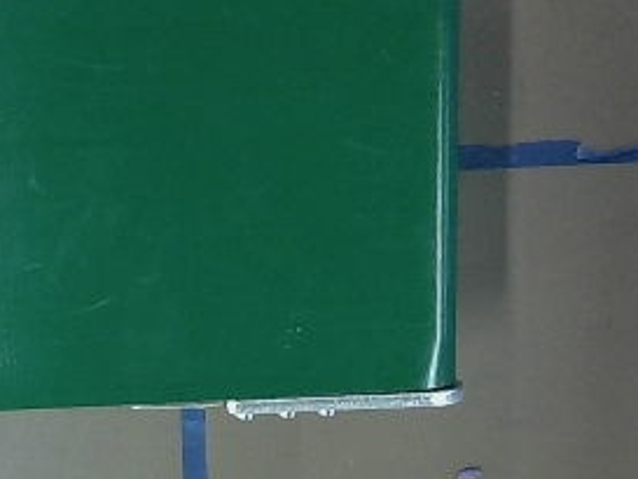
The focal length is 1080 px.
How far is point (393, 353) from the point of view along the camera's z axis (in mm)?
373

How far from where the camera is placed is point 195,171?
0.36 metres

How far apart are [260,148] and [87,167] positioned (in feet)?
0.19

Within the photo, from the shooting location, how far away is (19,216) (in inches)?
13.78

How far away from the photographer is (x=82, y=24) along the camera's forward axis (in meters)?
0.34

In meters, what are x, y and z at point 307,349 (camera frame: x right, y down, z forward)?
(-0.004, 0.037, 0.368)

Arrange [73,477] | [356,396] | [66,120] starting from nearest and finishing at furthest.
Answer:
[66,120] → [356,396] → [73,477]

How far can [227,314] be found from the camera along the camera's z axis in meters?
0.36

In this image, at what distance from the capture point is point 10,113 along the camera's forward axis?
346mm

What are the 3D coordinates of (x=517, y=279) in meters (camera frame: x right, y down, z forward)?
(0.079, 0.017, 0.450)

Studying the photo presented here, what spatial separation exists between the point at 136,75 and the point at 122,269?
6.4 cm

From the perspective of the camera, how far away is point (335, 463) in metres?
0.45

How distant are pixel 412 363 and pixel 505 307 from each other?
0.293 ft

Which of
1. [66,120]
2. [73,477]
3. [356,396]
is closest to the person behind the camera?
[66,120]

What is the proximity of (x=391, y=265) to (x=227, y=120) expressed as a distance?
0.241 ft

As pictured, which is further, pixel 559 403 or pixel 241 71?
pixel 559 403

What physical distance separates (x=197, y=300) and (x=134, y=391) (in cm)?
3.8

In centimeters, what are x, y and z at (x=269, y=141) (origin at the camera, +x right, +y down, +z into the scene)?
(-1.6, -3.2, 35.9)

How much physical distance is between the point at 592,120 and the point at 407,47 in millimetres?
115

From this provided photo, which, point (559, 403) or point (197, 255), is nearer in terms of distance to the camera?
point (197, 255)

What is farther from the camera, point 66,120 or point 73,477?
point 73,477

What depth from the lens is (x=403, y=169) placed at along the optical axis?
0.37 meters

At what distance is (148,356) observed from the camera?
1.182ft
